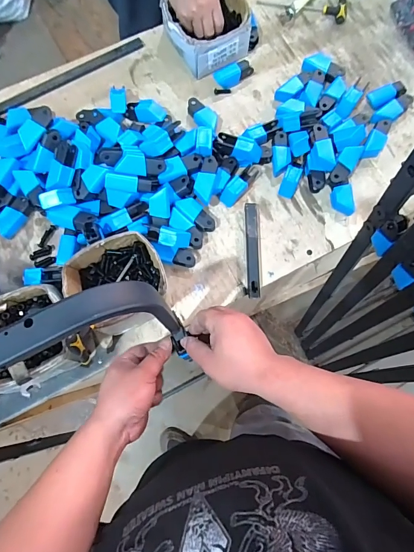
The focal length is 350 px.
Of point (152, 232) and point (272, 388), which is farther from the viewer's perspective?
point (152, 232)

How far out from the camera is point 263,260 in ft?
2.133

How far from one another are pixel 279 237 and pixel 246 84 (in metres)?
0.360

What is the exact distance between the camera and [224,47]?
71.2 cm

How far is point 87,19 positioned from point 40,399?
2.162 metres

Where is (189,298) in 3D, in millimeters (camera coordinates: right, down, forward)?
(-31, 40, 632)

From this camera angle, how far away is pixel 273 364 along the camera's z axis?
0.396 meters

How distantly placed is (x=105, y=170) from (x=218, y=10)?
15.69 inches

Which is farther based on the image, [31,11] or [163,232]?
[31,11]

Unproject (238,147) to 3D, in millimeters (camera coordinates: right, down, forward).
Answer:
(59, -239, 643)

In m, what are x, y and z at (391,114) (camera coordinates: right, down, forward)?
(0.381, -0.333, 0.716)

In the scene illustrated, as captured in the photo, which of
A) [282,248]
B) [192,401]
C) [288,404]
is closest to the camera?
[288,404]

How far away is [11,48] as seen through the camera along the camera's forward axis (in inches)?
73.18

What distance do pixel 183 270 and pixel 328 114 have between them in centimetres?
43.3

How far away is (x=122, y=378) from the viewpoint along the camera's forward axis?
0.414 meters

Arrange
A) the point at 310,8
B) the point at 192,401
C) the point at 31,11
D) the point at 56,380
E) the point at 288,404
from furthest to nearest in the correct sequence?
the point at 31,11 → the point at 192,401 → the point at 310,8 → the point at 56,380 → the point at 288,404

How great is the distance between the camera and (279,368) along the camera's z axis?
391mm

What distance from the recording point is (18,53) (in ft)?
6.151

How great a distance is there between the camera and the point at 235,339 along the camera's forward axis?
1.333ft

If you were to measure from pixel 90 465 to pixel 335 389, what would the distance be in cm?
26.6

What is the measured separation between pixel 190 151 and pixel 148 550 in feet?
1.933

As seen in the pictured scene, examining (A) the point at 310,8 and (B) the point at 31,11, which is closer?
(A) the point at 310,8

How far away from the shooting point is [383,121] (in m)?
0.716
